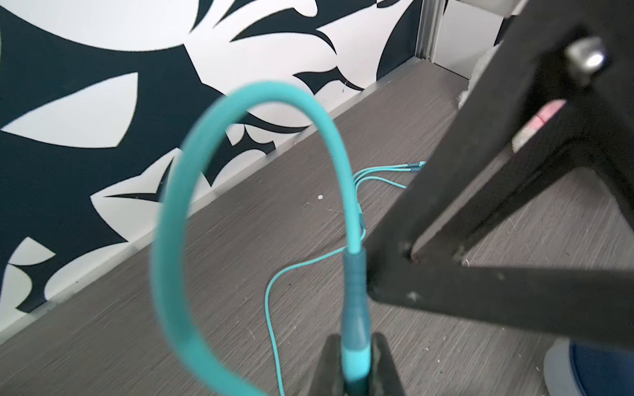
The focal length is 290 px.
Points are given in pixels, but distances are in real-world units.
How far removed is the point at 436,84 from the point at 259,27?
358 millimetres

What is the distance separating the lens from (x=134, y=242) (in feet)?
1.388

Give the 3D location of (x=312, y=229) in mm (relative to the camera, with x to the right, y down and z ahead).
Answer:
(-3, 40, 388)

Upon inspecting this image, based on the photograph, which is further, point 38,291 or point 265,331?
point 38,291

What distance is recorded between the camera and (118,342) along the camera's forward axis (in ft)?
1.097

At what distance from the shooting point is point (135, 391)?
11.97 inches

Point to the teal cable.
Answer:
(182, 210)

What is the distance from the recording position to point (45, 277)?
0.378m

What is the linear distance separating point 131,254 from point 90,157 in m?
0.123

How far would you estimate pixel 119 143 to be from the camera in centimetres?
35.7

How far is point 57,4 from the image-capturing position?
26.8 cm

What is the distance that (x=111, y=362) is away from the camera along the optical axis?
323 mm

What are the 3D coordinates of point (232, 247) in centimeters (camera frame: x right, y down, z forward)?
(-10.5, 5.9, 38.6)

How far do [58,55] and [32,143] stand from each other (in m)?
0.085

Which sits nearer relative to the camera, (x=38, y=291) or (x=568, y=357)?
(x=568, y=357)

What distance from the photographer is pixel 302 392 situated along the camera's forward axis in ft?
0.925

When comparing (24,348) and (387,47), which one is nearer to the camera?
(24,348)

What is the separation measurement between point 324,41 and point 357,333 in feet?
1.599
